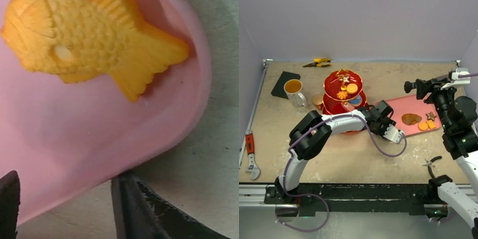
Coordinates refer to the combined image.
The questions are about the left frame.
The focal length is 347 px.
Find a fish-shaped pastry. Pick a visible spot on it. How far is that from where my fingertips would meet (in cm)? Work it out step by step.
Where the fingertips would meet: at (72, 177), depth ≈ 14.8 cm
Fish-shaped pastry: at (90, 35), depth ≈ 10.6 cm
Ahead = object depth - fingertip depth = 10.6 - 14.8 = -4.2 cm
Right of the fingertips ≈ 0.8 cm
Down from the fingertips ≈ -5.0 cm
Total distance = √(ahead² + right² + down²) = √((-4.2)² + 0.8² + (-5.0)²) = 6.6 cm
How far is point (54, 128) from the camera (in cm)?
15.1
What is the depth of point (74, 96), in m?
0.137
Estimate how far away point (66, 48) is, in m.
0.109
